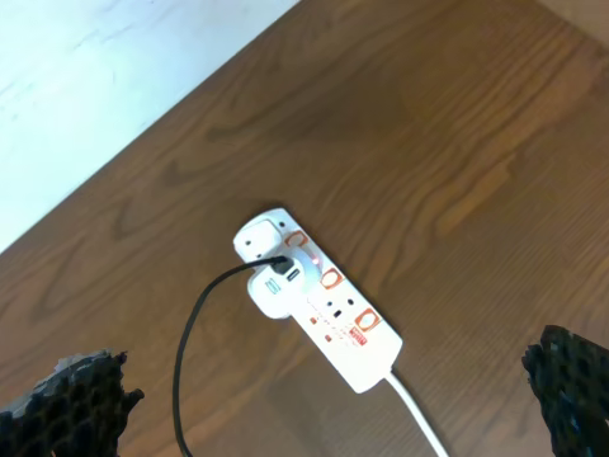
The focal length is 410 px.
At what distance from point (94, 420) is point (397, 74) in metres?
0.497

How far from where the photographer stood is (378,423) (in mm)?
394

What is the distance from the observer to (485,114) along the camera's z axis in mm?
460

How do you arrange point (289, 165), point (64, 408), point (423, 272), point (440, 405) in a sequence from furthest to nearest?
point (289, 165)
point (423, 272)
point (440, 405)
point (64, 408)

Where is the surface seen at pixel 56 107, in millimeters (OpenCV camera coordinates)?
(-267, -130, 445)

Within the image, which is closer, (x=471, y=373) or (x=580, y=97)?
(x=471, y=373)

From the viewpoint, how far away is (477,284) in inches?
16.22

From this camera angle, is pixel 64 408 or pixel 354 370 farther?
pixel 354 370

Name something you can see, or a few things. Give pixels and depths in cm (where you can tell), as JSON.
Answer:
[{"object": "black cable", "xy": [176, 372]}, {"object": "socket", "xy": [320, 301], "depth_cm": 41.3}]

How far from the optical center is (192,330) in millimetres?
456

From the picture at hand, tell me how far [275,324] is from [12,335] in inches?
13.02

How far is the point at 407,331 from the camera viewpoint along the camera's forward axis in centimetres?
41.3

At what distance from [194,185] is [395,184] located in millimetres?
240

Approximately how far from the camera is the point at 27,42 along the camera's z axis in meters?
0.379

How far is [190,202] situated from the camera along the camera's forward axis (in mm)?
500

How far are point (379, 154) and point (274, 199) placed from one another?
0.435 feet

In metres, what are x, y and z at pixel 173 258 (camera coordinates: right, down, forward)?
(-0.153, 0.035, 0.484)

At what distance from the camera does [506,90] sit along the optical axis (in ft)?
1.519
